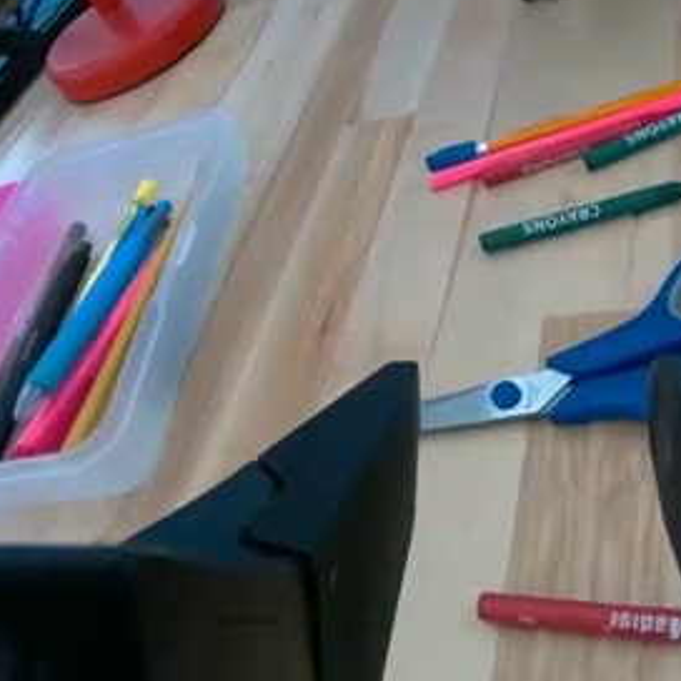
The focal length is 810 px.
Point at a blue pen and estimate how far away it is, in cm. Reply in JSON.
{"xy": [83, 324], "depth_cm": 37.1}
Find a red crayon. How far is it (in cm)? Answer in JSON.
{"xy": [554, 614], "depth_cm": 22.2}
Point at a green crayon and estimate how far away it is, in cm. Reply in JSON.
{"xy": [544, 226], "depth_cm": 32.7}
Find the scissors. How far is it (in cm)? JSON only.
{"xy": [589, 389], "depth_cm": 26.3}
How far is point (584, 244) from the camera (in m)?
0.319
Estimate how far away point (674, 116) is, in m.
0.342
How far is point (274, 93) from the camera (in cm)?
50.3
